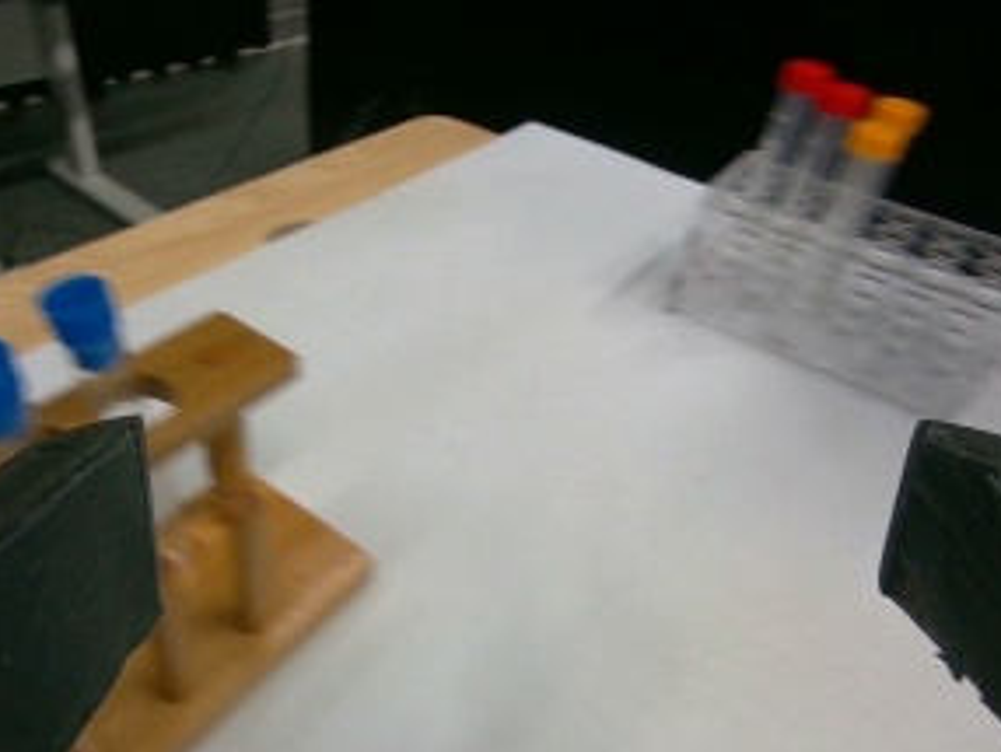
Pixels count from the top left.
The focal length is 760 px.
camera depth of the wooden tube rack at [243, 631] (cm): 23.6
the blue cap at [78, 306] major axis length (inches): 0.9
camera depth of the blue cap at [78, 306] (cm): 17.5
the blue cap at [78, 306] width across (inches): 0.5
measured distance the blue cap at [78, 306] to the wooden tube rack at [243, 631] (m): 0.113
